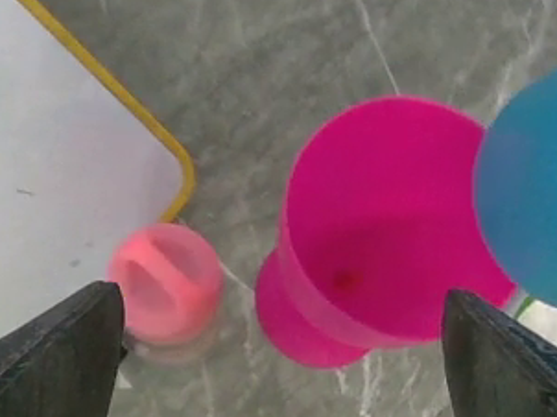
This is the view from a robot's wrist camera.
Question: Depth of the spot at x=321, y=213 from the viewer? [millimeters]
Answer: 265 millimetres.

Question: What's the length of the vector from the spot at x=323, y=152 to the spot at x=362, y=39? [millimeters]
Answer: 213 millimetres.

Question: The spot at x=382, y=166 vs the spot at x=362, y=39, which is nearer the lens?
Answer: The spot at x=382, y=166.

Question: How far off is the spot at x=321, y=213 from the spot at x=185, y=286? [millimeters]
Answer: 56 millimetres.

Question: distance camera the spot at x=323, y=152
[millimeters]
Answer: 245 millimetres.

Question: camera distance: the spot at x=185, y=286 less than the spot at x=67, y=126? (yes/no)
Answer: Yes.

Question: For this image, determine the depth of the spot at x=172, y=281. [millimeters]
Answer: 251 millimetres.

